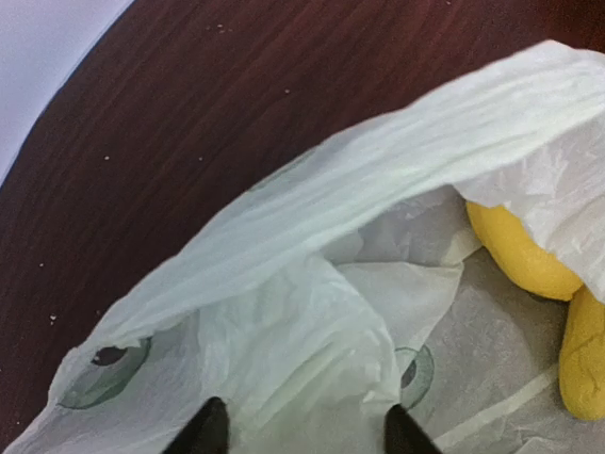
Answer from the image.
What distance is the spot at pixel <67, 147> from the camera at in centimeters?
around 27.3 cm
From the spot at pixel <135, 323>, how far is the spot at pixel <583, 383> in centimeters?
around 26.5 cm
How much extra depth does the spot at pixel <159, 149> have over the spot at pixel <514, 301> in centimeters?
around 7.1 cm
